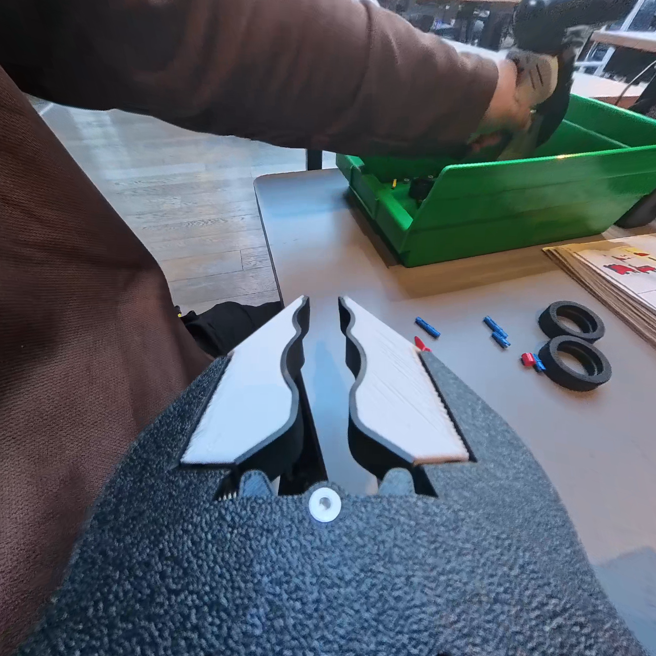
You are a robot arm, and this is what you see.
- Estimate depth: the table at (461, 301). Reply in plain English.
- About 25.9 centimeters from the camera.
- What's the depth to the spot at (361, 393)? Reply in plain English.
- It's about 8.1 centimeters away.
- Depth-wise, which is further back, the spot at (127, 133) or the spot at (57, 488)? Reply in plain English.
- I'd go with the spot at (127, 133).
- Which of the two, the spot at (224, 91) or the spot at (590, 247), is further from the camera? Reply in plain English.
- The spot at (590, 247) is deeper.
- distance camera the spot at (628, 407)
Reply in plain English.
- Close to 19.7 centimeters.
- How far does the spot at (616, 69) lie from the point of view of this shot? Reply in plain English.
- 148.6 centimeters.
